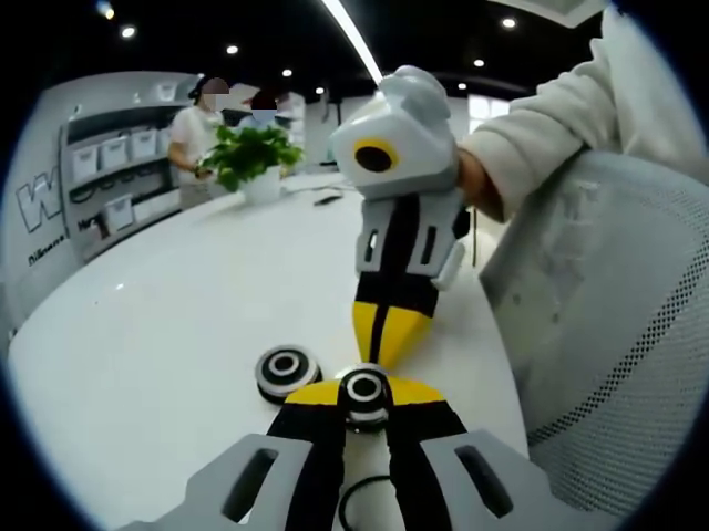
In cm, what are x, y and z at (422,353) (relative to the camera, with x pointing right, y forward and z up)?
(4.7, 16.7, -6.2)

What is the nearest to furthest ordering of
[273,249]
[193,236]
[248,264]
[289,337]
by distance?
[289,337]
[248,264]
[273,249]
[193,236]

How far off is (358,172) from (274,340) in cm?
14.7

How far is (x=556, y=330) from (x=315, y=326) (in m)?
0.226

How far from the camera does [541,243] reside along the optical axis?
7.83 inches

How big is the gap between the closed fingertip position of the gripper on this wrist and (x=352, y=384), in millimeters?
14

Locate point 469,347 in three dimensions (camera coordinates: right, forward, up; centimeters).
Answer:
(8.6, 16.7, -6.0)

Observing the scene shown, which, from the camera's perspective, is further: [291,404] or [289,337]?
[289,337]

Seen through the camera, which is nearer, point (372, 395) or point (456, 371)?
point (372, 395)

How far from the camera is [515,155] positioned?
0.556 ft

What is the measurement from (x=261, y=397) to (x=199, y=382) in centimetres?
5.7

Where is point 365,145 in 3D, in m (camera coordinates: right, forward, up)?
(0.003, 0.123, 0.074)

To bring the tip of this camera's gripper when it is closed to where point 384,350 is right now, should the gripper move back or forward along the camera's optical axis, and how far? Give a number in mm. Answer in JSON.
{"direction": "forward", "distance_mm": 25}

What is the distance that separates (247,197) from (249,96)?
11.656 feet

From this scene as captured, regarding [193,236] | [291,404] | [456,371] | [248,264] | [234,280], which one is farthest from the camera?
[193,236]

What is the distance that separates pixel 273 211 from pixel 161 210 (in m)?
2.138

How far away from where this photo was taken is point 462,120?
3878mm

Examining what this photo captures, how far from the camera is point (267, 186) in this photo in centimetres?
72.9

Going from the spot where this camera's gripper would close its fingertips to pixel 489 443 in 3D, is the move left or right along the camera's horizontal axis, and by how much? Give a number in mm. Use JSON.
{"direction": "right", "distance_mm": 35}

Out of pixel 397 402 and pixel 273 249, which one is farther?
pixel 273 249

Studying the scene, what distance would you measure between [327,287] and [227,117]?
3.412 meters

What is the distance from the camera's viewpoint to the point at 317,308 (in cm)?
22.3

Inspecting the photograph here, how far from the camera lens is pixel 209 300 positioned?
23.6cm

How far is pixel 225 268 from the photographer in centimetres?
31.1

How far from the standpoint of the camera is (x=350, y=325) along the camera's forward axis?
0.200m

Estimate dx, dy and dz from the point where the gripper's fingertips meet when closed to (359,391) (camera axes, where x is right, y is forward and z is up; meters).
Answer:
(-0.004, 0.006, -0.009)

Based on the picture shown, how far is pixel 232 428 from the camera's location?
0.108m
